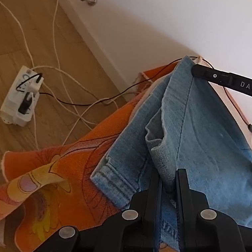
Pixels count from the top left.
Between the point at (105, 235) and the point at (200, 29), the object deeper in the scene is the point at (200, 29).
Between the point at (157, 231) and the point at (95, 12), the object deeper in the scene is the point at (95, 12).
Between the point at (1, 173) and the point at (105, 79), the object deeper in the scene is the point at (105, 79).
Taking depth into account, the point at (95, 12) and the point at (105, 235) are 801 mm apart.
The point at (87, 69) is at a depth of 700 mm.
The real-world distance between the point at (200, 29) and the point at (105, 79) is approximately 383 mm.
